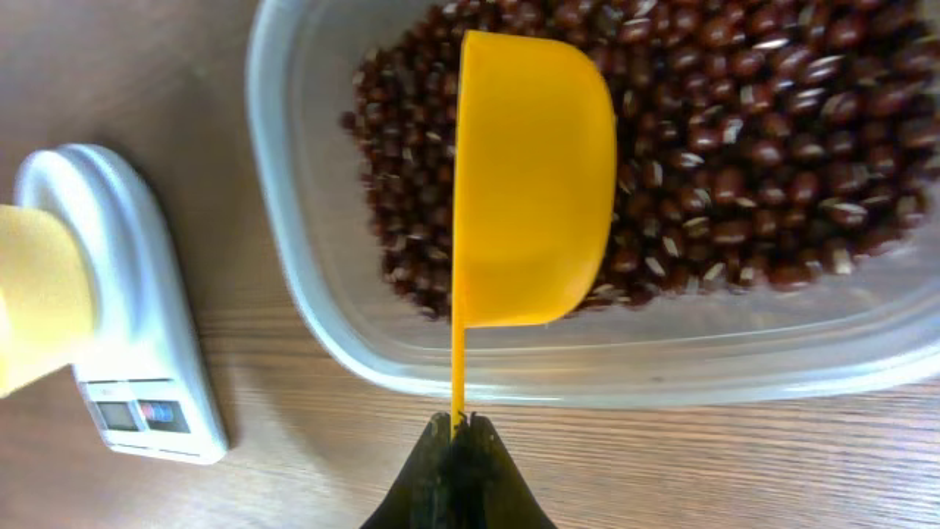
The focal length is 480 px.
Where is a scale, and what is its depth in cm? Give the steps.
Pixel: (138, 372)
Edge pixels: (67, 145), (173, 458)
Apparent size = sqrt((173 - 67)^2 + (458 - 145)^2) = 330 px
Physical size ≈ 21.6 cm
Distance = focal length * physical size / apparent size = 480 * 21.6 / 330 = 31.4 cm
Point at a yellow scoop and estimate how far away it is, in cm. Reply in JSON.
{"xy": [536, 137], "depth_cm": 9.6}
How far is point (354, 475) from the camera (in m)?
0.25
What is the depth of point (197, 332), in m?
0.31
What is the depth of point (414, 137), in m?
0.14
